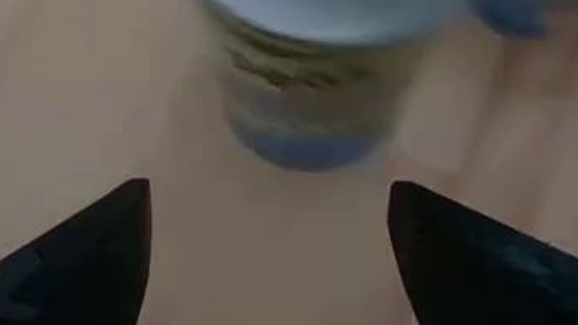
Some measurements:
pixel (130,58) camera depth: 20 cm
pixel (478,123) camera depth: 35 cm
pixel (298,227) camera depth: 19 cm
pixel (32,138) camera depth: 19 cm
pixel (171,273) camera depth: 18 cm
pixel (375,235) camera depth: 33 cm
